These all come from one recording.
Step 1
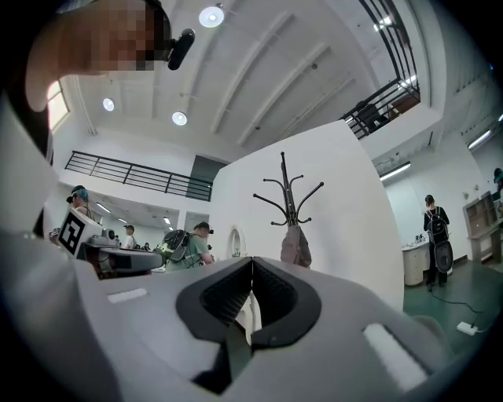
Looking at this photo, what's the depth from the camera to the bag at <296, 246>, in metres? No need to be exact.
0.4 m.
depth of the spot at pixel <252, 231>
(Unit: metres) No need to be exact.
1.4 m.
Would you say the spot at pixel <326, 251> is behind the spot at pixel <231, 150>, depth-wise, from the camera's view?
No.
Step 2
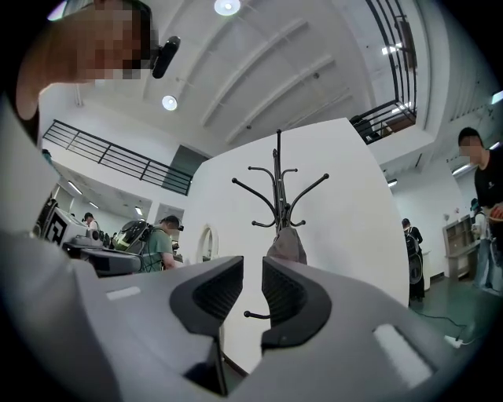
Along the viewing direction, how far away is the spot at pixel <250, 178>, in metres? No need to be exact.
1.2 m.
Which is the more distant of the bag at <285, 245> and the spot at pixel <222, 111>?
The spot at pixel <222, 111>.
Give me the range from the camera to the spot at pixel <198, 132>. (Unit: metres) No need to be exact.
4.9 m.
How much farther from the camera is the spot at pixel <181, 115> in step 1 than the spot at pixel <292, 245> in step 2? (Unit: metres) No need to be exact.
2.9 m.
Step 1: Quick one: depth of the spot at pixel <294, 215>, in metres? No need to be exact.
0.6 m.
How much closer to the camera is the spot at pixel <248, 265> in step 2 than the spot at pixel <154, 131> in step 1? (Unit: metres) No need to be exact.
3.1 m.
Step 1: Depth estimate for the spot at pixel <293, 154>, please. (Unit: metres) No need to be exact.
1.0 m.
